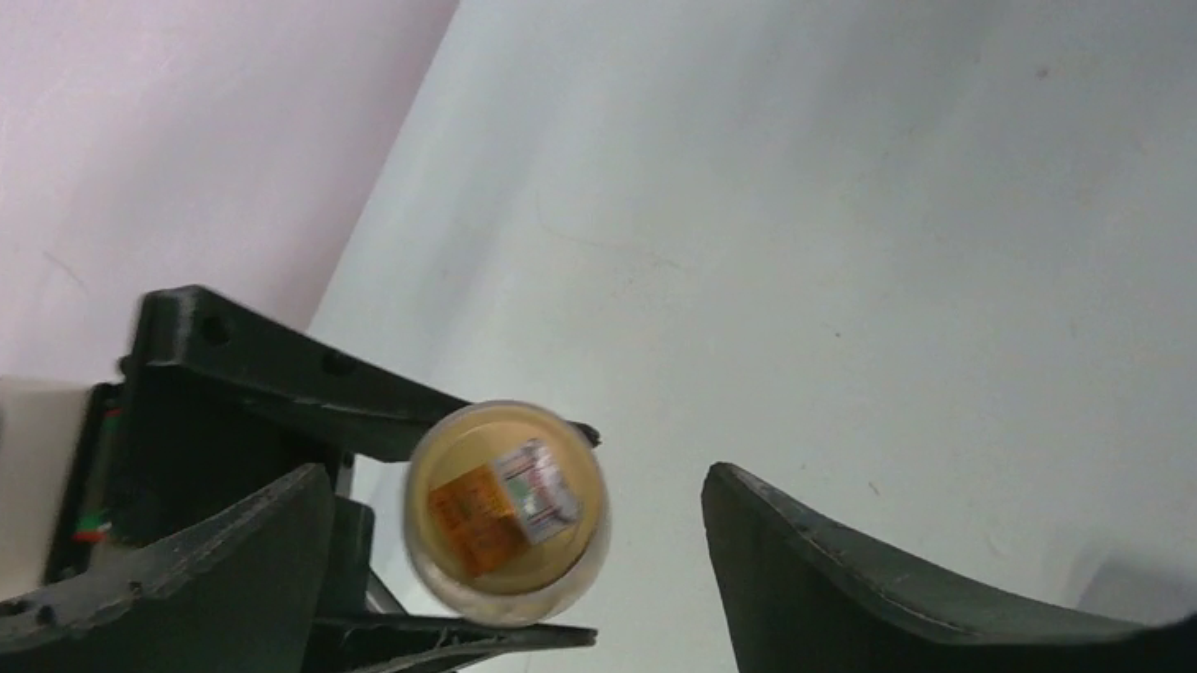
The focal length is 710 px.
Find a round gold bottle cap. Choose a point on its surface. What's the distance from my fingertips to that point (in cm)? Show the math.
Where the fingertips would meet: at (517, 478), depth ≈ 14.9 cm
Round gold bottle cap: at (506, 524), depth ≈ 14.4 cm
Forward = object depth - fingertip depth = 14.4 - 14.9 = -0.5 cm
Right of the fingertips ≈ -0.2 cm
Down from the fingertips ≈ 0.9 cm
Total distance = √(forward² + right² + down²) = √((-0.5)² + (-0.2)² + 0.9²) = 1.0 cm
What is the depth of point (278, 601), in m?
0.116
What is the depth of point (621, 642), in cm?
40.8
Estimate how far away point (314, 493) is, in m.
0.135
